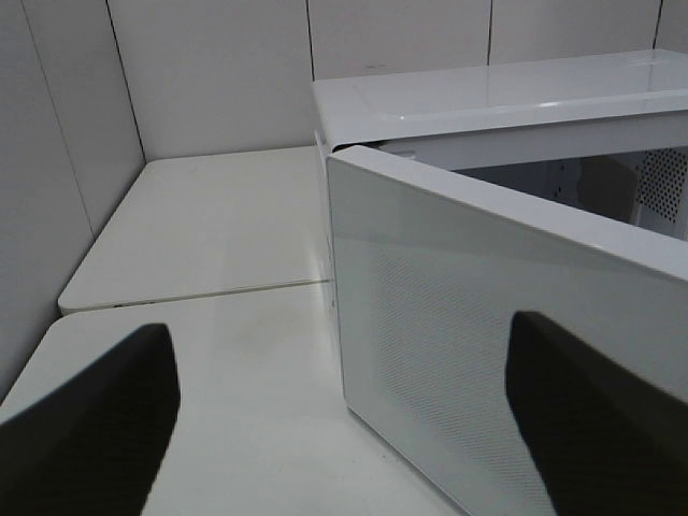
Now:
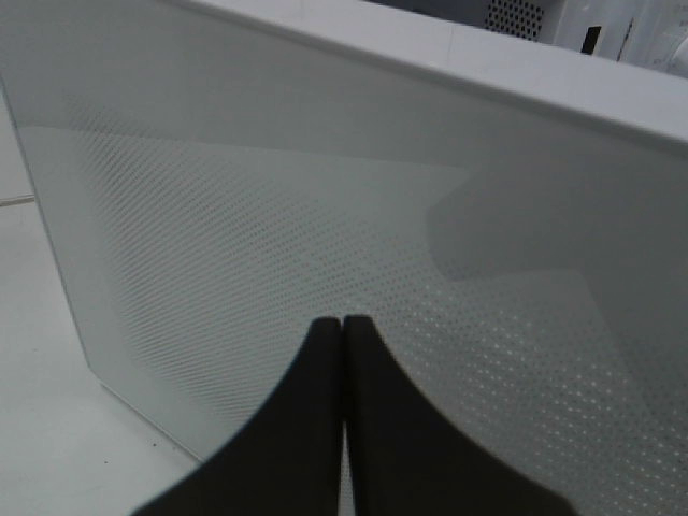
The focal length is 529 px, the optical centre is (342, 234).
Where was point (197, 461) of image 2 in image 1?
[416, 471]
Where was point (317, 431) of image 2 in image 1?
on the gripper
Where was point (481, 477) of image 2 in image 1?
on the gripper
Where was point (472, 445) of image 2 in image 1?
on the gripper
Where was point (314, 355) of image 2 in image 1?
on the gripper
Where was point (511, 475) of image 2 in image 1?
on the gripper
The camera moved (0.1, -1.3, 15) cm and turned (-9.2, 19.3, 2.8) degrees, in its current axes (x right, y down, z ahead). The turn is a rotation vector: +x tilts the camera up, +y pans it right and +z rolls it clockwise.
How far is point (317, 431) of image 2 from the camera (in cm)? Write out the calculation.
In image 1: it moves with the camera, so can't triangulate
Depth by eye ≈ 7.5 cm
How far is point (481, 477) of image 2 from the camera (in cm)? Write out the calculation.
In image 1: it moves with the camera, so can't triangulate
Depth by eye ≈ 6.2 cm
